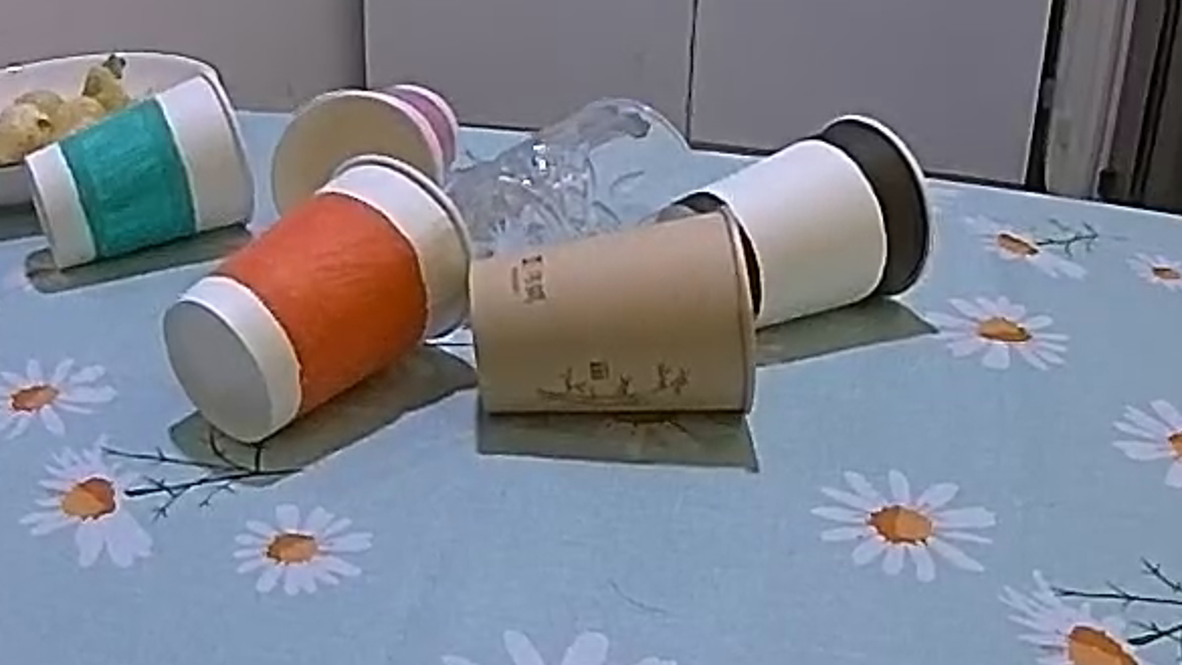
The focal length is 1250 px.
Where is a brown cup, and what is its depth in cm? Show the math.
Location: (637, 322)
Endpoints: (474, 327), (752, 309)
Size in the image = sqrt((752 - 474)**2 + (327 - 309)**2) = 279 px
Real size ~ 8.7 cm
Distance = focal length * real size / size in the image = 1250 * 8.7 / 279 = 39.0 cm
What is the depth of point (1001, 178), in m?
1.724
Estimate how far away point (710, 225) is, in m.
0.397
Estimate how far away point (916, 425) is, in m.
0.425
